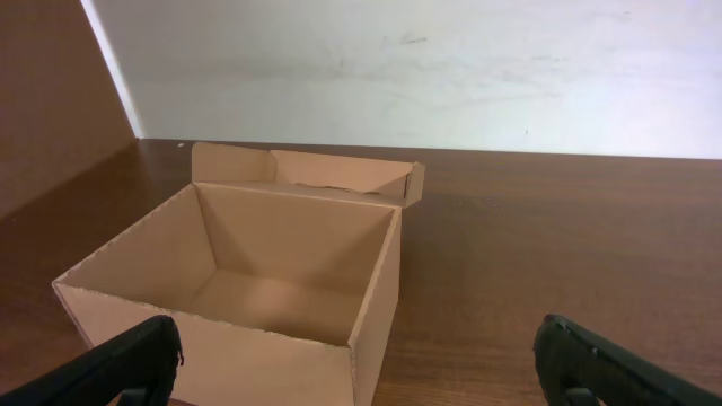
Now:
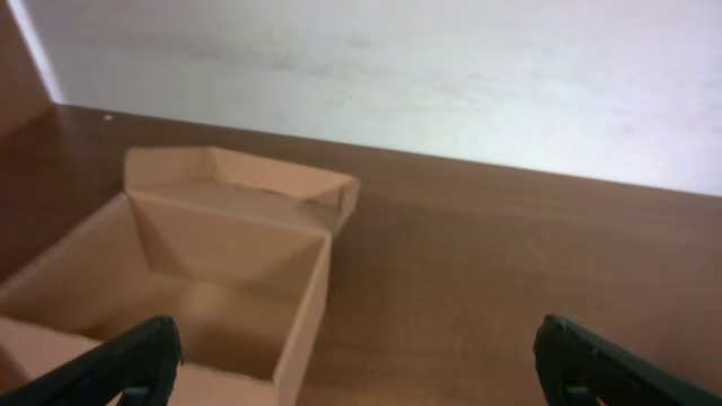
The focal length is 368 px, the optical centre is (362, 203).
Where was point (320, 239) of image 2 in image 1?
[390, 212]
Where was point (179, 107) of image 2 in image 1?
[243, 129]
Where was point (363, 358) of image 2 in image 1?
[447, 351]
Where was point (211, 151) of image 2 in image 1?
[272, 153]
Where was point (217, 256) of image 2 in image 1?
[281, 246]
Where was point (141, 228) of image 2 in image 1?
[207, 221]
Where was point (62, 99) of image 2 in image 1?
[143, 134]
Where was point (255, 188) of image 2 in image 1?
[317, 186]
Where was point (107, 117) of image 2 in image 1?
[180, 145]
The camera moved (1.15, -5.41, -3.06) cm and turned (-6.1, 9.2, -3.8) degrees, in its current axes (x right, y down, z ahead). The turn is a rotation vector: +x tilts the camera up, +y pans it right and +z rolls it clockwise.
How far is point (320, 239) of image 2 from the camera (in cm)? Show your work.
Match in image 1: (390, 212)
Lens distortion: small
Corrected for the turn = (390, 212) rotated by (6.1, -9.2, 3.8) degrees = (331, 173)
Shift in y = 173 - 239 = -66 px
Pixels from centre = 173 - 203 = -30 px
Depth = (focal length * move down - pixels from centre * move ahead) / shift = (368 * (-5.41) - (-30) * (-3.06)) / (-66) = (-1990.88 - 91.8) / (-66) = -2082.68 / (-66) = 31.6 cm
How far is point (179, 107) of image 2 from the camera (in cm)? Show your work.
Match in image 1: (243, 129)
Lens distortion: small
Corrected for the turn = (243, 129) rotated by (6.1, -9.2, 3.8) degrees = (176, 70)
Shift in y = 70 - 107 = -37 px
Pixels from centre = 70 - 203 = -133 px
Depth = (focal length * move down - pixels from centre * move ahead) / shift = (368 * (-5.41) - (-133) * (-3.06)) / (-37) = (-1990.88 - 406.98) / (-37) = -2397.86 / (-37) = 64.8 cm
